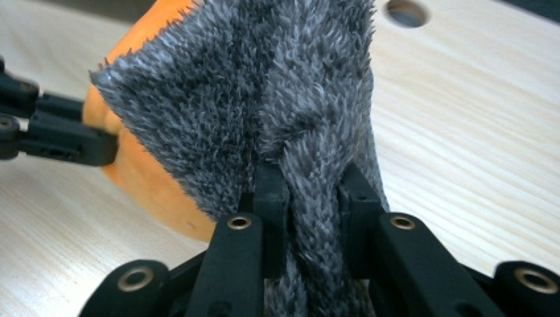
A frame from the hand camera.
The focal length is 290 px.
Q: camera to the grey furry fabric at pixel x=264, y=86 distance pls
A: The depth is 9.7cm.
Q: Work out whether pixel x=243, y=61 or pixel x=542, y=136 is the more distant one.
A: It would be pixel x=542, y=136.
Q: Pixel x=351, y=250 vs pixel x=15, y=181, which is nearer the lens?
A: Should be pixel x=351, y=250.
